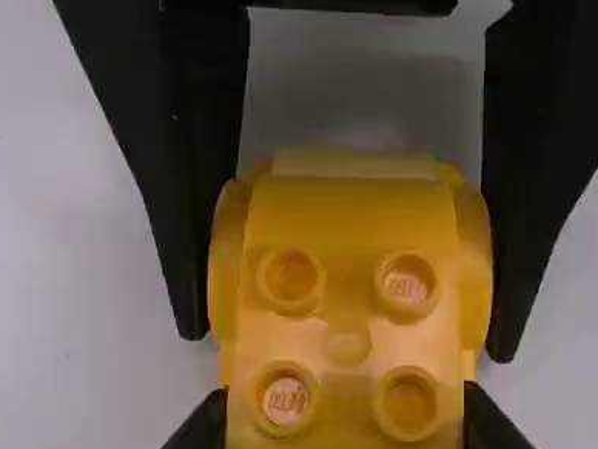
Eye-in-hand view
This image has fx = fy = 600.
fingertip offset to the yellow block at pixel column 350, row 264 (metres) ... right: 0.001, up: 0.026, forward: 0.004
